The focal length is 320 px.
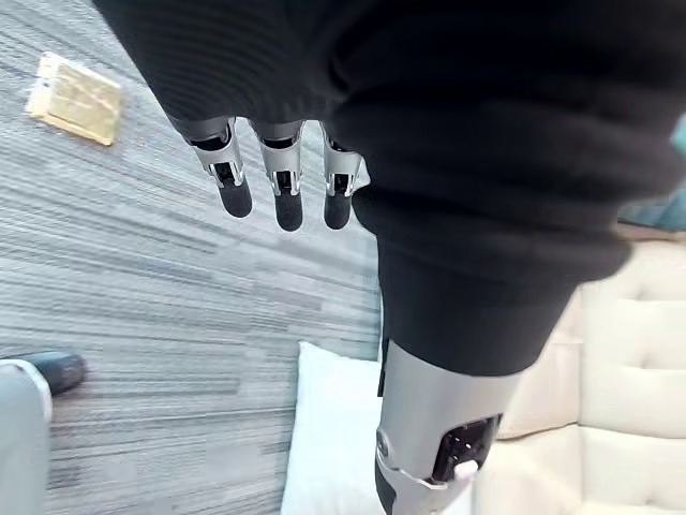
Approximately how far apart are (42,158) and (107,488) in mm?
495

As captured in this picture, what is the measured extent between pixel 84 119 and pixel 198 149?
53.7 cm

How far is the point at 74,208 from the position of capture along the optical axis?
0.48m

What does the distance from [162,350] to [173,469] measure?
200 mm

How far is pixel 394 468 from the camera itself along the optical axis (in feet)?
0.24

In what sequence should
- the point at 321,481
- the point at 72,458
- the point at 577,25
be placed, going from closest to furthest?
1. the point at 577,25
2. the point at 72,458
3. the point at 321,481

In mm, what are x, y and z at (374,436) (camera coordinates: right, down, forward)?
(45, 339, 653)

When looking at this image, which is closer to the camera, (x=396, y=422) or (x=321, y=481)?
(x=396, y=422)

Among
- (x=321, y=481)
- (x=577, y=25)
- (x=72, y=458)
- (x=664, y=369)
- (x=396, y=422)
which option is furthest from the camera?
(x=664, y=369)

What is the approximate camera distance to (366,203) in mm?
63

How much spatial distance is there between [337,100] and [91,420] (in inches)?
24.53

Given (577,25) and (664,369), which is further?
(664,369)

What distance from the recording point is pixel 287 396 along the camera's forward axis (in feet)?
2.25

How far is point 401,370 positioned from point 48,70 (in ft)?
2.24

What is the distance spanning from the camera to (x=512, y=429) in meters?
0.66

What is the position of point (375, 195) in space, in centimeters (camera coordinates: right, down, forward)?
(0.4, -1.3, 6.1)

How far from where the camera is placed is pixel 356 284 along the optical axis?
86.1cm

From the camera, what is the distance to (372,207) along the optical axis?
61 millimetres

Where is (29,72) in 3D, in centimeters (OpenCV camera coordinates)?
(-46.0, -27.8, 45.4)

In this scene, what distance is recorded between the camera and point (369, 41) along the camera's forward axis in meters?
0.05

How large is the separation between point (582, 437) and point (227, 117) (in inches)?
43.65

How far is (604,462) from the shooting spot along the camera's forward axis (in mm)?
840

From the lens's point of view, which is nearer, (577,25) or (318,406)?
(577,25)
